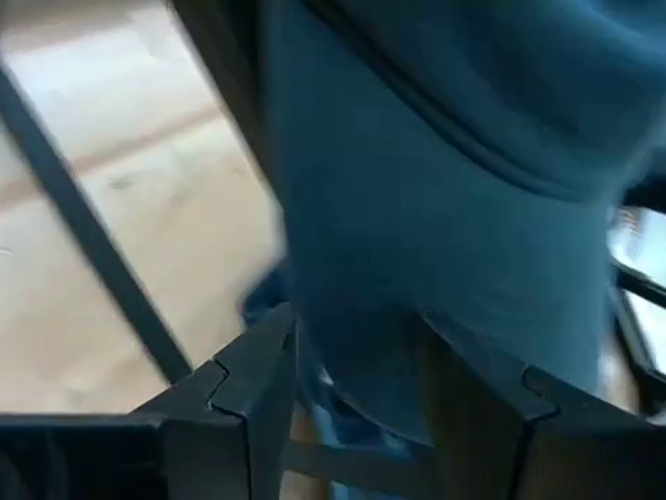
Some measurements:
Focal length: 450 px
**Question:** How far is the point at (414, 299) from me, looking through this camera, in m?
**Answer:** 0.104 meters

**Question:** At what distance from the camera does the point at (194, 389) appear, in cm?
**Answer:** 6.4 centimeters

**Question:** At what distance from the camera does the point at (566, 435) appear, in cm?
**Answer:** 5.0 centimeters

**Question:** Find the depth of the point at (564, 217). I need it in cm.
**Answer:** 10.0 centimeters

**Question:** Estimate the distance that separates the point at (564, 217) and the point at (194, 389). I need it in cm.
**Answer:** 8.3 centimeters

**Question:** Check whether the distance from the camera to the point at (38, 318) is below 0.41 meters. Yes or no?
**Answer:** yes

